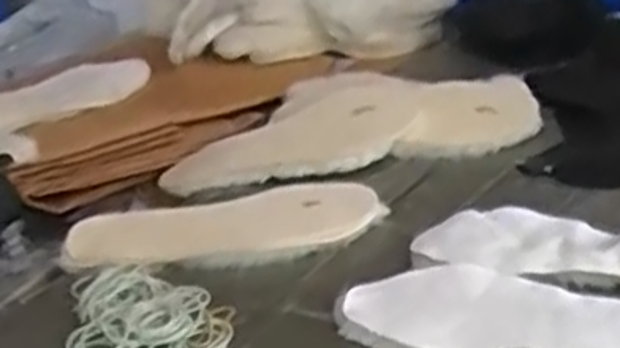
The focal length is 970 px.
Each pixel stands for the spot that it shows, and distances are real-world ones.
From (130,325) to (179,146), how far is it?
0.980 feet

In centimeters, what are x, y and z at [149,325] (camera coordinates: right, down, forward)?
(-12.6, 11.9, 76.6)

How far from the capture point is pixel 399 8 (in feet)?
3.96

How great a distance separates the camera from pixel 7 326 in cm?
80.3

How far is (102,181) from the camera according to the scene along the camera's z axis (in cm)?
98.0

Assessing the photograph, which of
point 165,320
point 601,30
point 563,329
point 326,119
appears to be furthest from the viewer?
point 601,30

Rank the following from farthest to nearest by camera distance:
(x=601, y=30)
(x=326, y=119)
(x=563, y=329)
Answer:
(x=601, y=30) → (x=326, y=119) → (x=563, y=329)

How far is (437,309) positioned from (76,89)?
632 millimetres

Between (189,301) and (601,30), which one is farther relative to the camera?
(601,30)

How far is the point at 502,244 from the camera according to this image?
786 millimetres

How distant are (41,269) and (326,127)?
0.992 feet

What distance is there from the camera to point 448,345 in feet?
2.27

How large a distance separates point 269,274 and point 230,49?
1.471 ft

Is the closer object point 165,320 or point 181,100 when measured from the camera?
point 165,320

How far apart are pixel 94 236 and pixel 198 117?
251 millimetres

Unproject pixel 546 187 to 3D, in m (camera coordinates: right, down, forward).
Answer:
(0.220, 0.012, 0.884)

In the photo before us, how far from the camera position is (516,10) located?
1.22m

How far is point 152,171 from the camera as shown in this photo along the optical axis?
101.6 centimetres

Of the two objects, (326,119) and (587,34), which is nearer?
(326,119)

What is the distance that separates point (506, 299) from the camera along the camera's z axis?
715 millimetres

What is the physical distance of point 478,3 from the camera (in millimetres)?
1267

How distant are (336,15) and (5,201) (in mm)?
483

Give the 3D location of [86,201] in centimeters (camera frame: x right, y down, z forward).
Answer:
(-22.1, 2.8, 97.6)
